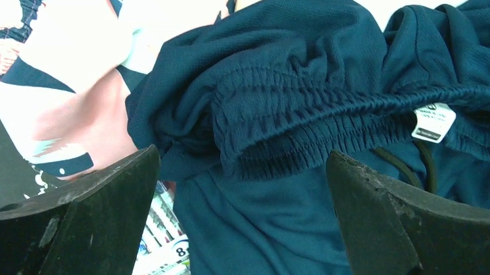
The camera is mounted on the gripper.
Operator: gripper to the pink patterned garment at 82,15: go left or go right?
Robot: Left, no doubt.
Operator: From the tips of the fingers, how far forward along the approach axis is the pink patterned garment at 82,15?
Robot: Looks like 0.077 meters.
